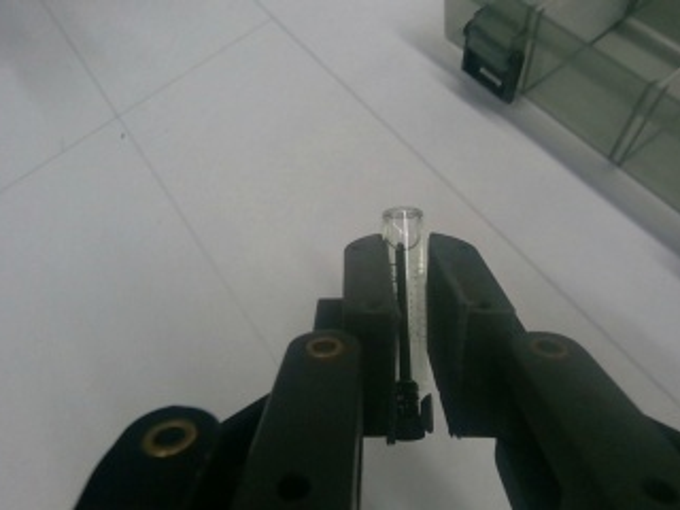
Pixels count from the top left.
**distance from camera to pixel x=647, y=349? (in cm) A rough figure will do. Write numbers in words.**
fourteen centimetres

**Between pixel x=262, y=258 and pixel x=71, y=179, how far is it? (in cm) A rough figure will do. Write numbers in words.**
eleven centimetres

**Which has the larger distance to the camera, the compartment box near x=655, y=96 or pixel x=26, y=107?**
pixel x=26, y=107

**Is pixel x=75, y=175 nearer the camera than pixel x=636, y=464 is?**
nope

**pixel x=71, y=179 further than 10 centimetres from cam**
yep

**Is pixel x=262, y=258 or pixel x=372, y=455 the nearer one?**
pixel x=372, y=455

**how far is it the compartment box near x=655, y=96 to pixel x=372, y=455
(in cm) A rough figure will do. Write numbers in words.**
fourteen centimetres

